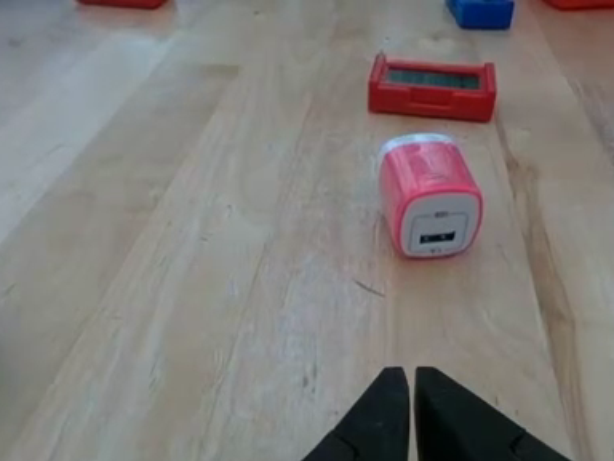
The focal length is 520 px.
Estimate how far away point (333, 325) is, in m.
0.159
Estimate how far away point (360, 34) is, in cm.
33.9
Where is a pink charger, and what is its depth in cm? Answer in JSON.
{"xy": [434, 202], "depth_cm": 16.4}
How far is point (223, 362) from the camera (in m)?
0.149
